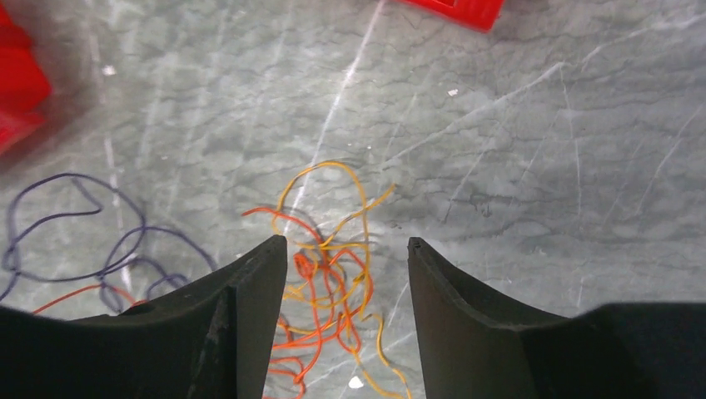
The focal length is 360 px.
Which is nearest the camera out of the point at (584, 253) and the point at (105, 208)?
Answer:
The point at (584, 253).
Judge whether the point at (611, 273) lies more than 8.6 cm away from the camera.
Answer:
Yes.
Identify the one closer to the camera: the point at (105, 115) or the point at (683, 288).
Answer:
The point at (683, 288).
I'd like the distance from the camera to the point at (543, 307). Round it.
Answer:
Approximately 18 cm.
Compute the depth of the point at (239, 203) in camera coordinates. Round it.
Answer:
Approximately 22 cm.
